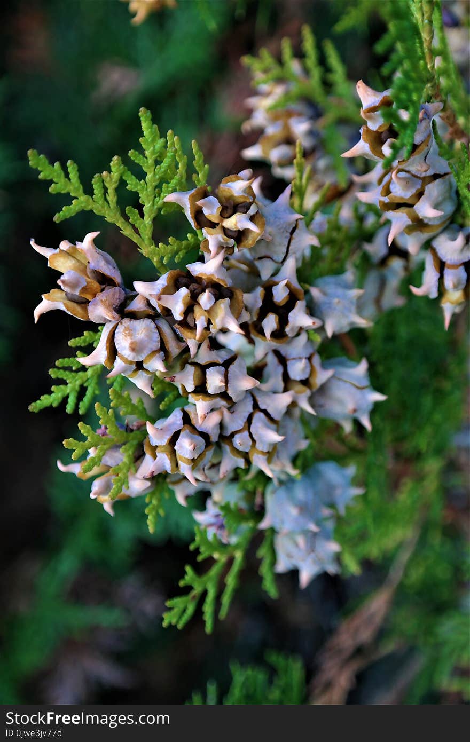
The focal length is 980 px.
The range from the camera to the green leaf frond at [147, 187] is 187 millimetres.
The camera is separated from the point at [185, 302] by 175 millimetres.
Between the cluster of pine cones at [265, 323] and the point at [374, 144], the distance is 39 millimetres.
